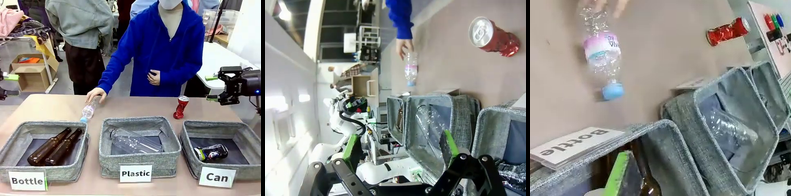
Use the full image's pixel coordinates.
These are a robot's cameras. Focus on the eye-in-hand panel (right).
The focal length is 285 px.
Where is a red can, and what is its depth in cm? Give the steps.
Position in the image: (727, 30)
Edges: (708, 40), (748, 23)
Size in the image = sqrt((748 - 708)^2 + (40 - 23)^2) = 43 px
Physical size: about 13.0 cm
Distance = focal length * physical size / size in the image = 285 * 13.0 / 43 = 86.2 cm
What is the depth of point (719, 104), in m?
0.740
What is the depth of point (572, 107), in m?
0.373
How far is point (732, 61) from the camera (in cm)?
94.8
